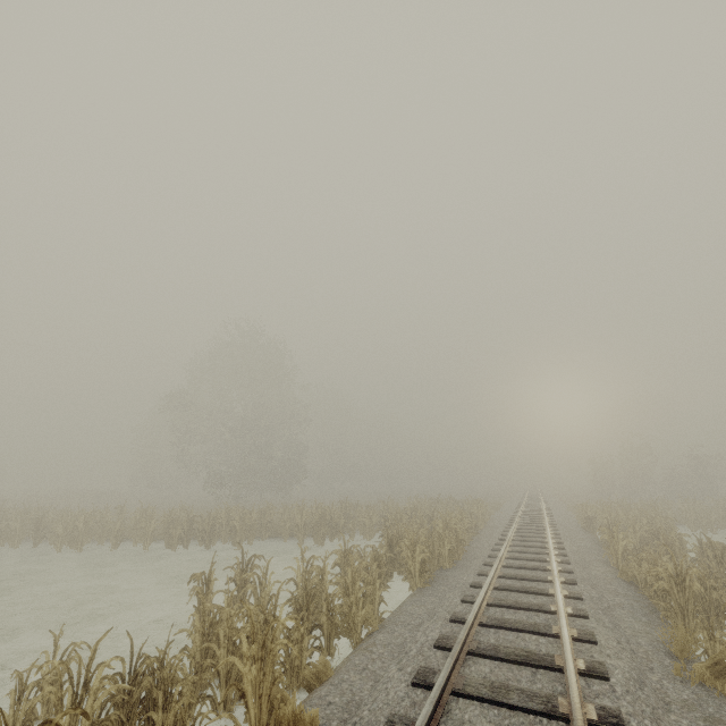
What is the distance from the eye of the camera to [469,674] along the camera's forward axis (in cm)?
527

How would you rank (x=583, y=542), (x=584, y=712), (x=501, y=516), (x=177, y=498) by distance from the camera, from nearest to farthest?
(x=584, y=712) < (x=583, y=542) < (x=501, y=516) < (x=177, y=498)

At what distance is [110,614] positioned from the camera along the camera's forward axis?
33.4 ft

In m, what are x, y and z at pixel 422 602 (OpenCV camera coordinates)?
(1.42, 5.70, 8.62)

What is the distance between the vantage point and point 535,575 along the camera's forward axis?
32.9 ft

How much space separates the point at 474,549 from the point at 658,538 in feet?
23.6

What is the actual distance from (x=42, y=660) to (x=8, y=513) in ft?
57.3

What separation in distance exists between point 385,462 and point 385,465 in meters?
3.77

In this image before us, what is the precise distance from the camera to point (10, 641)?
857 centimetres

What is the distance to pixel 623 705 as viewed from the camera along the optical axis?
4.55 metres

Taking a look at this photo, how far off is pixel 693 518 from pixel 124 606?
94.5 feet

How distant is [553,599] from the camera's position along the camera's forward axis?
8.31 m

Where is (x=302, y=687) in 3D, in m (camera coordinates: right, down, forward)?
(-1.06, 5.66, 6.32)

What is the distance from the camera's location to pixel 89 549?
59.8 feet

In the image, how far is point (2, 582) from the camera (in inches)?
515

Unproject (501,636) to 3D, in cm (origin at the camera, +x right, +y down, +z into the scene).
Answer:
(247, 487, 646)

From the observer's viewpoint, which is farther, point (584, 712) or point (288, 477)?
point (288, 477)

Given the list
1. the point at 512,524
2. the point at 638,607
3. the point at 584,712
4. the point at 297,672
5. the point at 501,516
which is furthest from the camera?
the point at 501,516

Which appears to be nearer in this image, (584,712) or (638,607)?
(584,712)

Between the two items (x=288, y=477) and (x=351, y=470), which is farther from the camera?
(x=351, y=470)

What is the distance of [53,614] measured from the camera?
10188 millimetres
